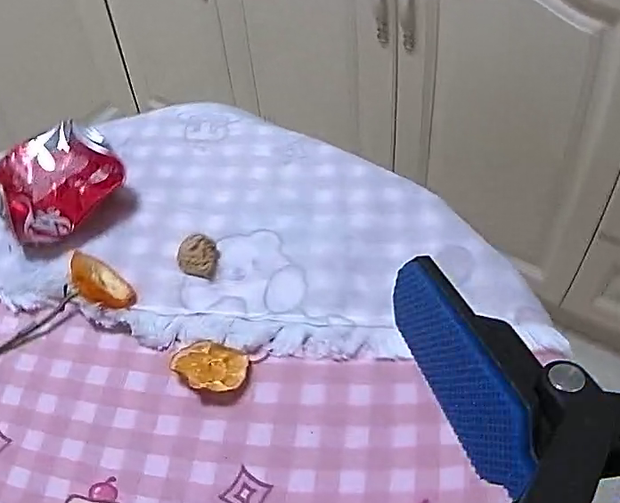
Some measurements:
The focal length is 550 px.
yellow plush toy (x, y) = Not in the image.
estimated 3D distance, the white fringed cloth at (314, 221) to pixel (204, 89) (millimetres) = 978
